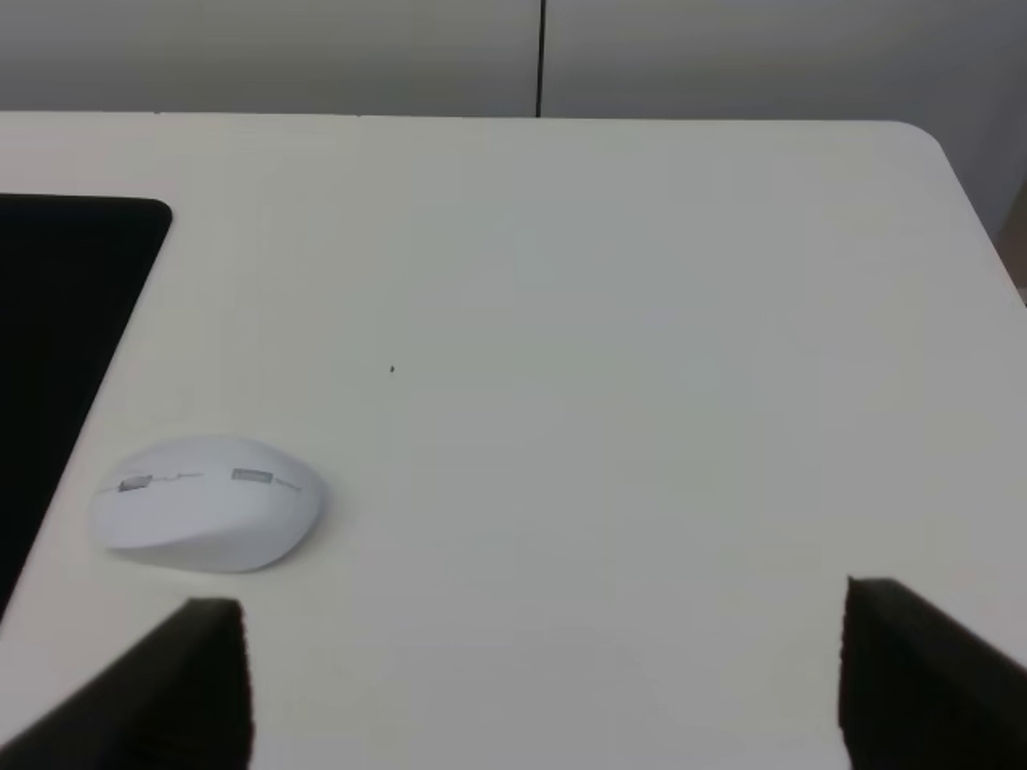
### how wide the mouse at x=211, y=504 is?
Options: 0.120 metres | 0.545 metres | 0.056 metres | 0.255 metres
0.056 metres

